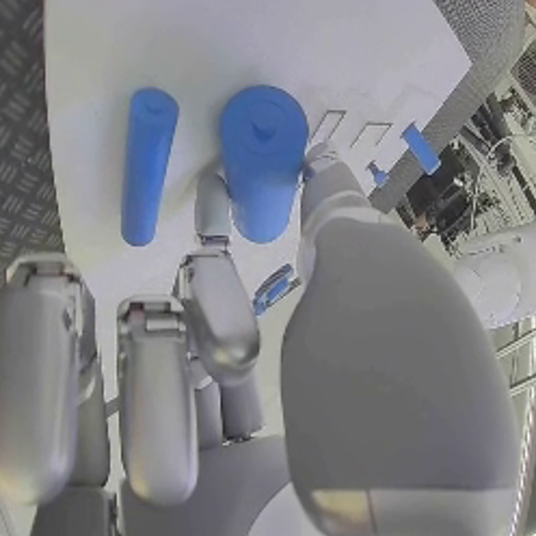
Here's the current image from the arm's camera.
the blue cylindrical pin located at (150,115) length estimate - 47 mm.
